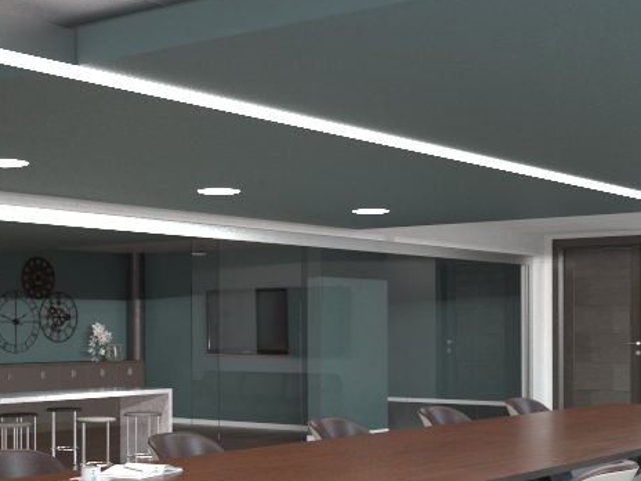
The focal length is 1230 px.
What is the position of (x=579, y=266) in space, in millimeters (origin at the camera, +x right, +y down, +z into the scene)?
(2653, 268, 12667)

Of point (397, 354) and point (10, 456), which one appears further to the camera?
point (397, 354)

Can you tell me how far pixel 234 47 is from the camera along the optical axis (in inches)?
138

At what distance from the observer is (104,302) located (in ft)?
52.0

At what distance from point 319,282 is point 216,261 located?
125 centimetres

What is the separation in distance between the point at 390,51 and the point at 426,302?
300 inches

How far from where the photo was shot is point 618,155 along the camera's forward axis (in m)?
5.77

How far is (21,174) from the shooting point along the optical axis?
633 centimetres

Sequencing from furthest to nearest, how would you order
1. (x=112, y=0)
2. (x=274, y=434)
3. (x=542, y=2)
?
(x=274, y=434) > (x=112, y=0) > (x=542, y=2)

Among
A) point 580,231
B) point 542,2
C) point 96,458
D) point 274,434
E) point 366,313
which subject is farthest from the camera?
point 580,231

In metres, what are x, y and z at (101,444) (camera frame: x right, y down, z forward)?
(-2.33, 2.16, 12.85)

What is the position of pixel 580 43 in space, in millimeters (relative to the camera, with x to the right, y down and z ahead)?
(728, -548, 3504)

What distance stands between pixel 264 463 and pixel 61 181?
100.0 inches

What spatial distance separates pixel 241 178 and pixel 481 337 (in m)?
5.81

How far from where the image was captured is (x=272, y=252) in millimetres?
9304

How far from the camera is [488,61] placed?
147 inches

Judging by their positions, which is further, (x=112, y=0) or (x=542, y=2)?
(x=112, y=0)

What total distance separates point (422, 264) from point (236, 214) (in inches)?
113

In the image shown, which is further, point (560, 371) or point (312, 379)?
point (560, 371)

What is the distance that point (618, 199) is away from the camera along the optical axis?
777cm

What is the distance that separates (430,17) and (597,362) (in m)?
9.81

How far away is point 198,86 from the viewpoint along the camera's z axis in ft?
13.3

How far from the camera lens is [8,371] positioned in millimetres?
14004
